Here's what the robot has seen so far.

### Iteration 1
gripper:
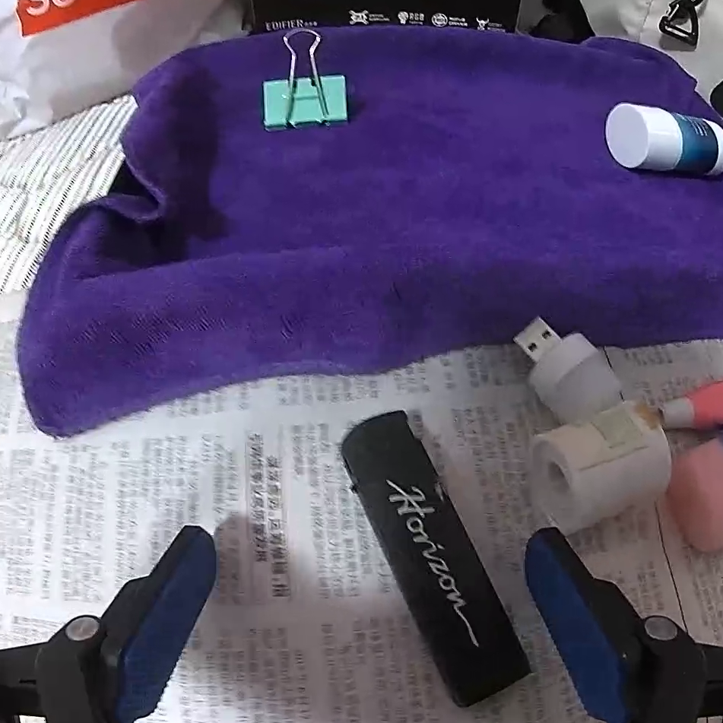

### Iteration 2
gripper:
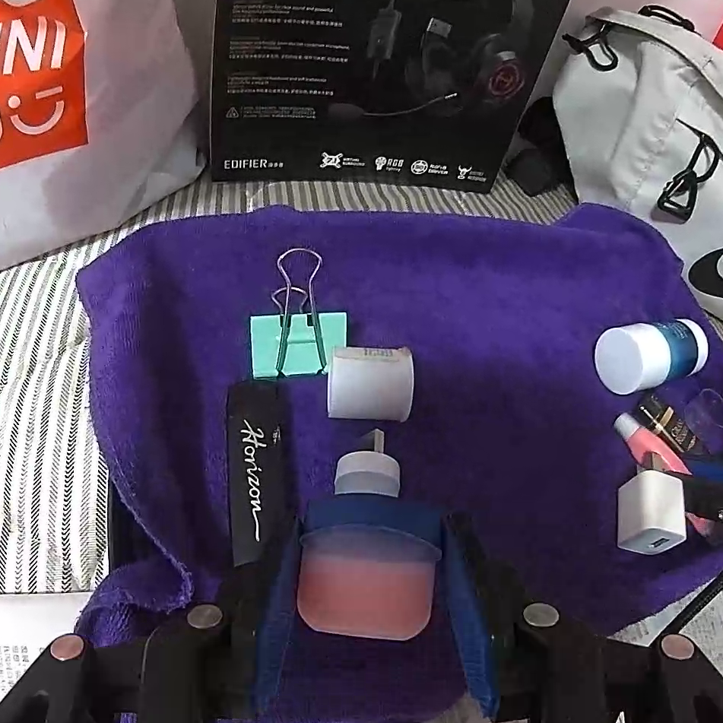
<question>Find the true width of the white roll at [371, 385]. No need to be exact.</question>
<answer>33 millimeters</answer>
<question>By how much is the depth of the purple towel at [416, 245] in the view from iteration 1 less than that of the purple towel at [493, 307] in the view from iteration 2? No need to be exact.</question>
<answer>126 millimeters</answer>
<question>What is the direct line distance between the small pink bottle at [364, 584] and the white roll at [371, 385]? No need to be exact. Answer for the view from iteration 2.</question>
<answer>87 millimeters</answer>
